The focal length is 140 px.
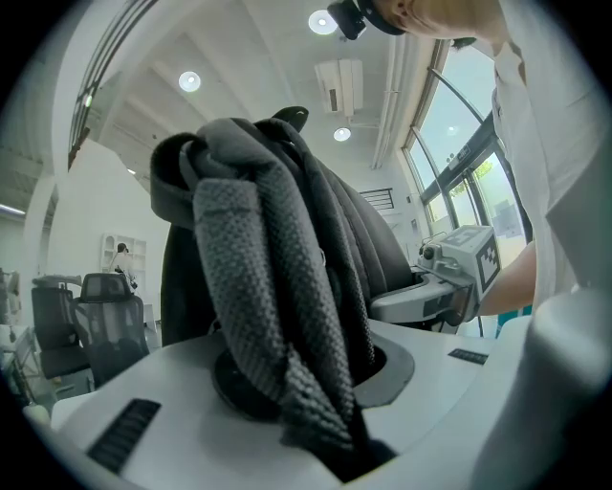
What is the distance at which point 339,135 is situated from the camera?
350.9 centimetres

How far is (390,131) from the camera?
307.5 cm

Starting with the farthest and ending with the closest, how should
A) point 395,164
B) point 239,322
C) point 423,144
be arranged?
1. point 395,164
2. point 423,144
3. point 239,322

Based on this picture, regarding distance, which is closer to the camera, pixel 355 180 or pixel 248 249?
pixel 248 249

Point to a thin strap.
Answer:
(277,325)

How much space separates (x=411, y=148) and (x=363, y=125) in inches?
58.49

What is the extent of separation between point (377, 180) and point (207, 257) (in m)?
5.38

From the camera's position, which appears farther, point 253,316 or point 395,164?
point 395,164

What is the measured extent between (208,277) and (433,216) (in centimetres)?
446.8

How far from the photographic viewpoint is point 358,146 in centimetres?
399.0

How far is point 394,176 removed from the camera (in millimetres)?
3844

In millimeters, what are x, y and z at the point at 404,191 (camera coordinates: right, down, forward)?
(2796, -1474, 3504)

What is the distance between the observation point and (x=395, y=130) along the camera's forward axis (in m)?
2.90

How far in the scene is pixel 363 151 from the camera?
412.9cm

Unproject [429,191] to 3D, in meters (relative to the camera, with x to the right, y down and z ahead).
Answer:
(2.991, -1.259, 2.758)

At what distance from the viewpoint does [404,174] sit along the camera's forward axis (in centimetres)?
334.6

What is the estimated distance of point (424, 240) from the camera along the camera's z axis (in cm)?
302.7

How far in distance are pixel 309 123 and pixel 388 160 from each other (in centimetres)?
272.0
